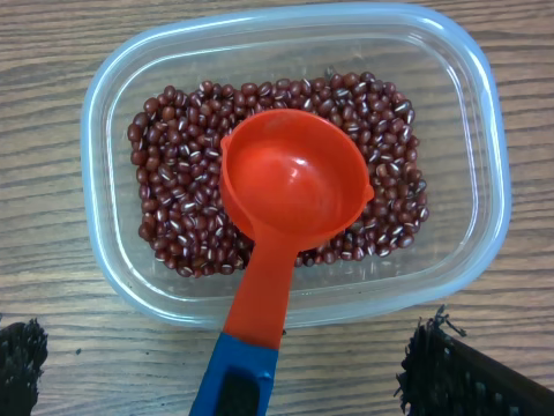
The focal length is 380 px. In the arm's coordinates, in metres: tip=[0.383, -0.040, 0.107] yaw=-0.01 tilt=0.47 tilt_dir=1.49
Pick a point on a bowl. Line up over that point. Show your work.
Bowl: pixel (397, 41)
Spot straight below the gripper: (225, 311)
Offset right in the picture: about 0.069 m
Offset up in the picture: about 0.104 m
Picture right, in the arm's axes = (cos(yaw), sin(yaw)) = (cos(-0.01), sin(-0.01)) = (1.000, -0.010)
Picture up, in the arm's axes = (-sin(yaw), cos(yaw)) = (0.010, 1.000)
Move = offset right * picture right + offset up * picture up = 0.069 * (1.000, -0.010) + 0.104 * (0.010, 1.000) = (0.070, 0.103) m
New position = tip + move = (0.383, -0.040) + (0.070, 0.103) = (0.453, 0.063) m
Length of the move = sqrt(0.070^2 + 0.103^2) = 0.125 m
Lined up to begin with (within 0.02 m)? 0.125 >= 0.02, so no
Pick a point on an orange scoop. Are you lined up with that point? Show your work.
Orange scoop: pixel (297, 191)
Spot straight below the gripper: (225, 311)
Offset right in the picture: about 0.035 m
Offset up in the picture: about 0.045 m
Picture right, in the arm's axes = (cos(yaw), sin(yaw)) = (cos(-0.01), sin(-0.01)) = (1.000, -0.010)
Picture up, in the arm's axes = (-sin(yaw), cos(yaw)) = (0.010, 1.000)
Move = offset right * picture right + offset up * picture up = 0.035 * (1.000, -0.010) + 0.045 * (0.010, 1.000) = (0.035, 0.045) m
New position = tip + move = (0.383, -0.040) + (0.035, 0.045) = (0.418, 0.005) m
Length of the move = sqrt(0.035^2 + 0.045^2) = 0.057 m
Lined up (within 0.02 m)? 0.057 >= 0.02, so no
